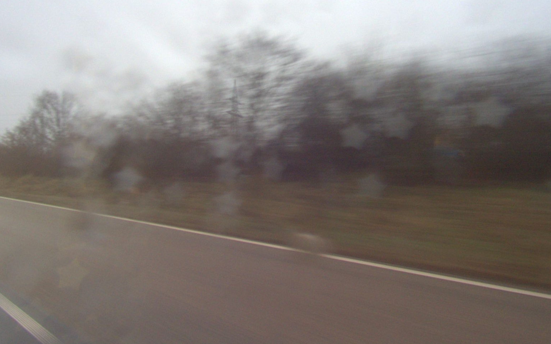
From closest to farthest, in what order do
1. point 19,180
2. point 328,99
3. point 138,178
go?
point 328,99
point 138,178
point 19,180

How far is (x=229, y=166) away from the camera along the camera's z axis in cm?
1434

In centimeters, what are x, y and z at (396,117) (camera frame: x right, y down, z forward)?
(344, -153, 1044)

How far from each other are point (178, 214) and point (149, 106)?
10889mm

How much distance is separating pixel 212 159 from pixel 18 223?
6.92m

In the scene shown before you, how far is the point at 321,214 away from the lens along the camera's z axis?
9220 millimetres

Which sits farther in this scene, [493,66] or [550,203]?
[493,66]

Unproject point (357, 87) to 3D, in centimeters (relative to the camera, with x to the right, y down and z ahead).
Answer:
(272, -273, 1203)

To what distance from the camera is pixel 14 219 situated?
9512 millimetres

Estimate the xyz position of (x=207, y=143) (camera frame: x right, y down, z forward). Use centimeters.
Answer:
(-280, -114, 1447)

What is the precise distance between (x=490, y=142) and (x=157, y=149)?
1303 cm

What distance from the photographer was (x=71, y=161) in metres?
22.3

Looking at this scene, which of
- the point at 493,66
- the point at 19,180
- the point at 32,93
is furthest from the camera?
the point at 32,93

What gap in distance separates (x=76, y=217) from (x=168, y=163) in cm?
637

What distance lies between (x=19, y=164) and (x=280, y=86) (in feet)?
81.6

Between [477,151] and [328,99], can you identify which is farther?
[328,99]

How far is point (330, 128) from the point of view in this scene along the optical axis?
11.8 m

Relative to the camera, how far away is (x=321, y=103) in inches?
487

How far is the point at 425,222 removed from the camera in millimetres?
7865

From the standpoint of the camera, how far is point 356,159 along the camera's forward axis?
36.3ft

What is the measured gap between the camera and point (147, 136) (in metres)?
18.0

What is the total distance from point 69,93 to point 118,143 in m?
15.6

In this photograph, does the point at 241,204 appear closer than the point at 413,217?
No
